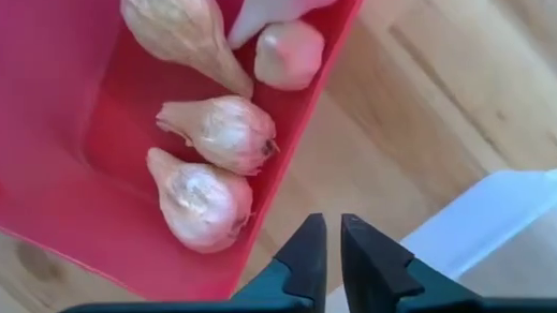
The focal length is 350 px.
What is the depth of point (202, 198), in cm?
15.7
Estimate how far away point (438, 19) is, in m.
0.176
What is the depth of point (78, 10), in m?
0.178
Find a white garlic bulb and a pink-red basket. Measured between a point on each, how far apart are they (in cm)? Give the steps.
White garlic bulb: pixel (205, 194), depth ≈ 15.8 cm
Pink-red basket: pixel (64, 88), depth ≈ 18.7 cm
Offset in the image plane ≈ 10.1 cm
Depth offset = 18.7 - 15.8 = 2.9 cm
Distance = √(offset in the image plane² + depth offset²) = √(10.1² + 2.9²) = 10.5 cm
